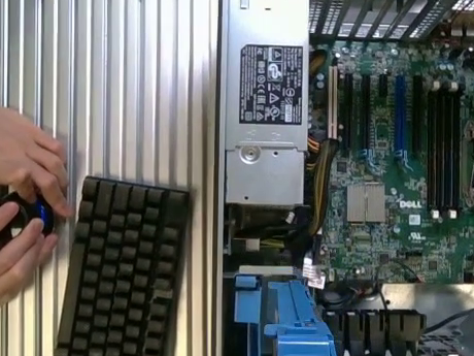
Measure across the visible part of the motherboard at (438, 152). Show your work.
Physical size: about 28.6 cm
Edges: (438, 42), (440, 283)
Apparent size = sqrt((440 - 438)^2 + (283 - 42)^2) = 241 px
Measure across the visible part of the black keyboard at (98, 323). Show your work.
Physical size: about 11.8 cm
Edges: (62, 318), (166, 334)
Apparent size = sqrt((166 - 62)^2 + (334 - 318)^2) = 105 px
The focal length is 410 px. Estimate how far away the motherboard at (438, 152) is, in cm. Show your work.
Depth = focal length * physical size / apparent size = 410 * 28.6 / 241 = 48.7 cm
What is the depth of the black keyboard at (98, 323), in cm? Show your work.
Depth = focal length * physical size / apparent size = 410 * 11.8 / 105 = 46.1 cm
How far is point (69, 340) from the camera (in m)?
0.452
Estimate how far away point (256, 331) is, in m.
0.355
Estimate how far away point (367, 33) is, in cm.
46.2
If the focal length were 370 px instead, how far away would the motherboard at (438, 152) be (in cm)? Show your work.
Depth = focal length * physical size / apparent size = 370 * 28.6 / 241 = 43.9 cm
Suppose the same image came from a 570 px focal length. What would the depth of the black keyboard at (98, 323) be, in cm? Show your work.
Depth = focal length * physical size / apparent size = 570 * 11.8 / 105 = 64.1 cm
